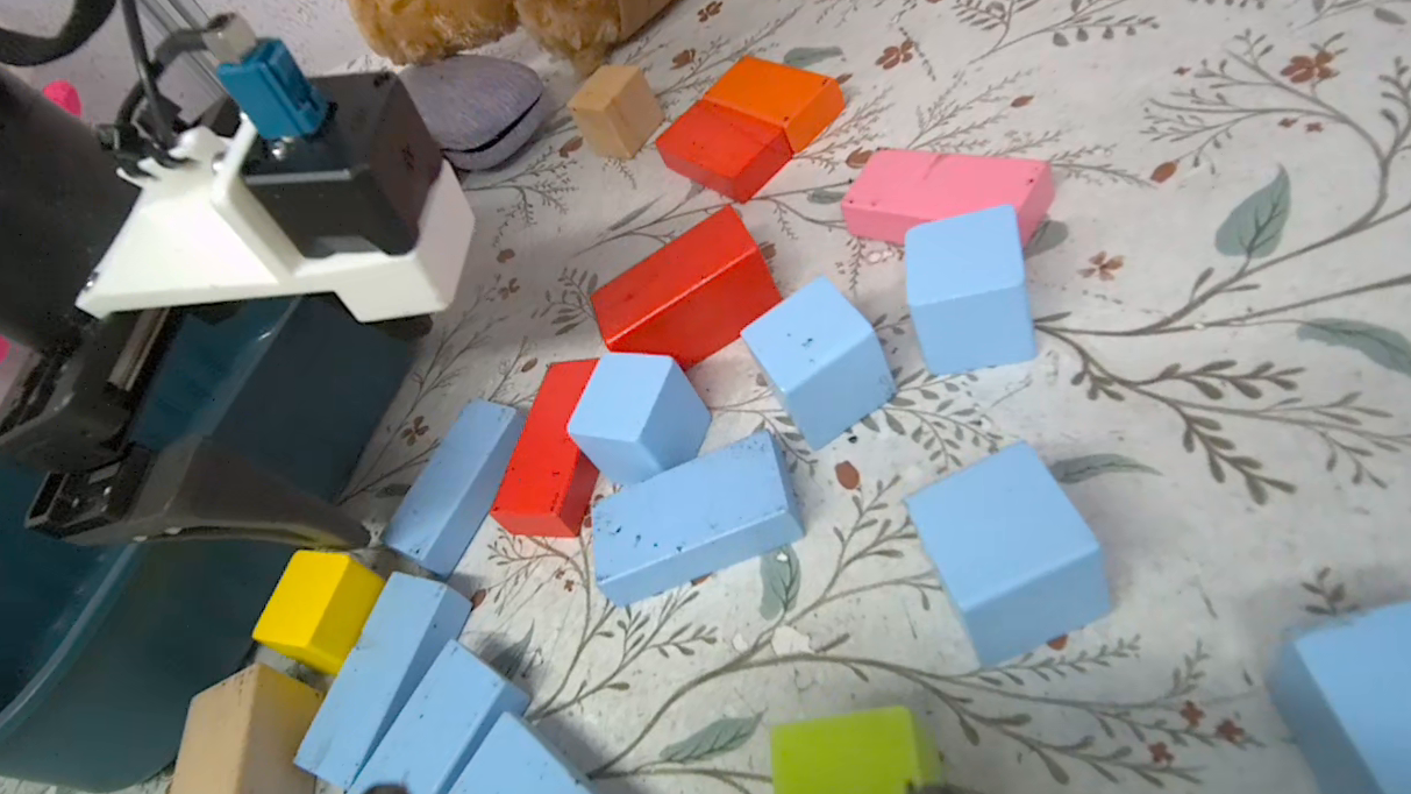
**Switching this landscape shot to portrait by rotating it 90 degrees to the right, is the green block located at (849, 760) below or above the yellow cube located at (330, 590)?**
below

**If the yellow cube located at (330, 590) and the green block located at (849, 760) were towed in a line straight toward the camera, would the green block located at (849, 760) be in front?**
yes

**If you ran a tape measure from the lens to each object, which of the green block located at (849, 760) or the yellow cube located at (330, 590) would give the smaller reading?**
the green block

